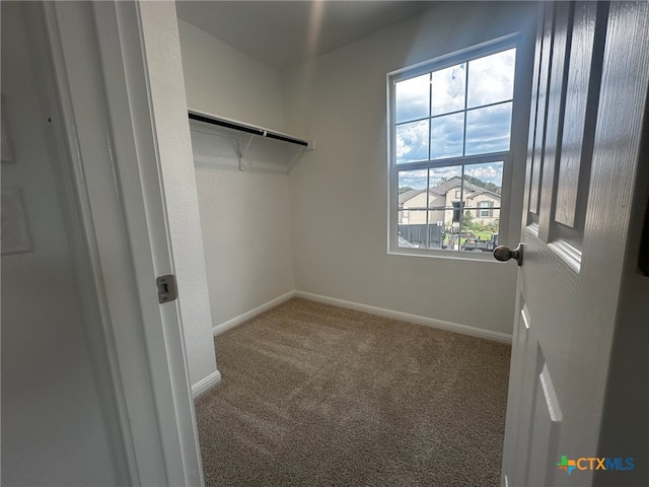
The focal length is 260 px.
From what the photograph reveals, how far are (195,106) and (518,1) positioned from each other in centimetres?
252

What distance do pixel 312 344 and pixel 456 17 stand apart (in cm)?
283

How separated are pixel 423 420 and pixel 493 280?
1.28 metres

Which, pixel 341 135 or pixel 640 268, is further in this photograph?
pixel 341 135

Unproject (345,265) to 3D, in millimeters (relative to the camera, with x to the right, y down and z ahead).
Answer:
(233, 244, 2910)

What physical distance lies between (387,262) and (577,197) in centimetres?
228

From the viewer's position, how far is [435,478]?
114 cm

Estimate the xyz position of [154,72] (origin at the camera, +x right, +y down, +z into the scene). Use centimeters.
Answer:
(-83, -84, 127)

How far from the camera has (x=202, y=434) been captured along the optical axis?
4.54 ft

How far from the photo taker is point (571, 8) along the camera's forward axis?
0.46 metres

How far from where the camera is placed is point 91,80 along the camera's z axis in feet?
1.56

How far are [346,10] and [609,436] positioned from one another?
105 inches

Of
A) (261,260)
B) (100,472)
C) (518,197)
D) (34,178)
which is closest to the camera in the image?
(34,178)

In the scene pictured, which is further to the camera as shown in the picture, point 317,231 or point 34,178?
point 317,231

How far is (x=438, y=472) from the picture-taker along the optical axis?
1.17 metres

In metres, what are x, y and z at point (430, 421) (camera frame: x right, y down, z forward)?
(0.58, 0.98, 1.43)

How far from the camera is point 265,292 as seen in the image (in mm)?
2990

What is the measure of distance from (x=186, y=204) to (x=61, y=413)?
119 centimetres

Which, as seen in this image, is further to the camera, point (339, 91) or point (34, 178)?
point (339, 91)

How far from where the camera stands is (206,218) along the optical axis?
7.71ft

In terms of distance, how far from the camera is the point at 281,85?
2953mm

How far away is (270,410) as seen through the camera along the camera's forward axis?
5.04 feet

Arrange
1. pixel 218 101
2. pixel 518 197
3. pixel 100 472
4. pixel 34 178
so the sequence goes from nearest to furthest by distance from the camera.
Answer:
pixel 34 178 < pixel 100 472 < pixel 518 197 < pixel 218 101
